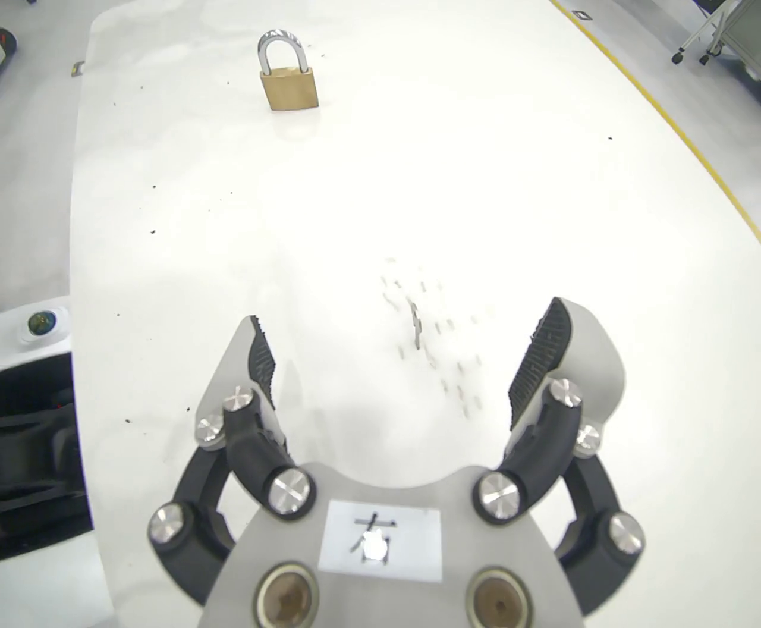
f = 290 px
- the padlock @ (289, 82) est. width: 4 cm
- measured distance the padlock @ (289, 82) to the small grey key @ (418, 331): 24 cm
